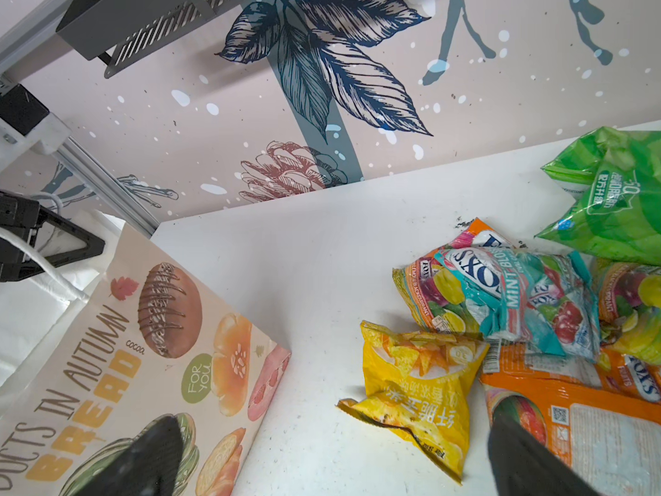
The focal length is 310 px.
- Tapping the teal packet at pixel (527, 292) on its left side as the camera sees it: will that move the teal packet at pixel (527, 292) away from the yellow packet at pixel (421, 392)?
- yes
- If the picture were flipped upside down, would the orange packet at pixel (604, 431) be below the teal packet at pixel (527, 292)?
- no
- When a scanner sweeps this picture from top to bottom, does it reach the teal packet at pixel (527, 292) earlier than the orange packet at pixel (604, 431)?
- yes
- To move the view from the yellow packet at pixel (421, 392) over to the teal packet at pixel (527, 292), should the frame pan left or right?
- right
